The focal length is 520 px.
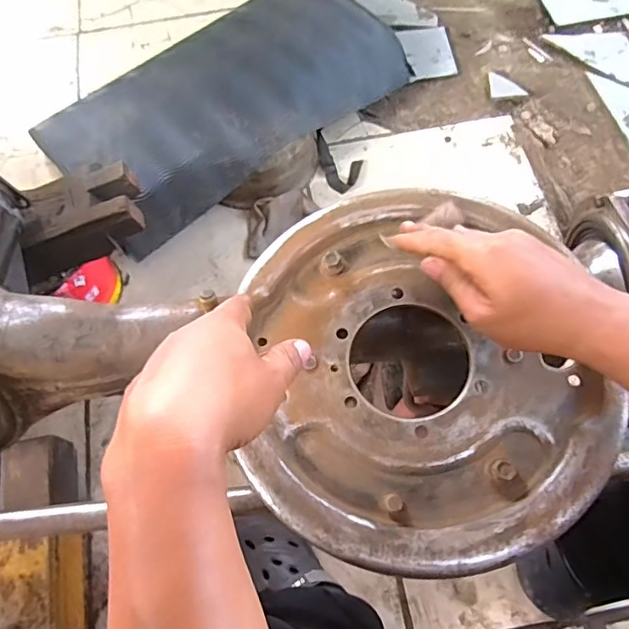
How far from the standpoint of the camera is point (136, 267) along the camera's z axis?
84.0 centimetres

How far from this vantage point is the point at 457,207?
43.3cm

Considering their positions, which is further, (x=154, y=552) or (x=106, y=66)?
(x=106, y=66)

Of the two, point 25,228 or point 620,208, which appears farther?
point 25,228

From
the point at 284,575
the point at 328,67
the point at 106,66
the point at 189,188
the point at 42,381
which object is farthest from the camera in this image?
the point at 106,66

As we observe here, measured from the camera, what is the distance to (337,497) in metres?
0.381

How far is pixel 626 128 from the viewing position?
0.946 m

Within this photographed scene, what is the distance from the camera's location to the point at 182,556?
7.91 inches

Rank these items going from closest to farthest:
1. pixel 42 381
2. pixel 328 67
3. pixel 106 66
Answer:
pixel 42 381
pixel 328 67
pixel 106 66

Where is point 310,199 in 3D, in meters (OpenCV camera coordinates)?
(-0.008, -0.193, 0.878)

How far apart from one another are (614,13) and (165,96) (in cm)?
90.5

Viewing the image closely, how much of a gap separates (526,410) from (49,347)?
38.8 centimetres

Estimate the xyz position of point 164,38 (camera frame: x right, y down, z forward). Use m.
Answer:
(-0.298, -0.545, 1.024)

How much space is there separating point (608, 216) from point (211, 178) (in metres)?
0.532

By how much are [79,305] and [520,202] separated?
73.7 cm

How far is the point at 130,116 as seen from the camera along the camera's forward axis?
2.672 feet

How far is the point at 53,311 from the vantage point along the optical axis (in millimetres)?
446

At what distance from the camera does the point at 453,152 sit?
37.17 inches

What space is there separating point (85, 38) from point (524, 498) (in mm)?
1122

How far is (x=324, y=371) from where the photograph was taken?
416 mm

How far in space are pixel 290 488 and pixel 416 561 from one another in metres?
0.098

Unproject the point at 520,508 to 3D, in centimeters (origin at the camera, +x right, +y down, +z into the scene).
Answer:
(13.9, 13.1, 35.4)

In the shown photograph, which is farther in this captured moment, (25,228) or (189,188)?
(189,188)
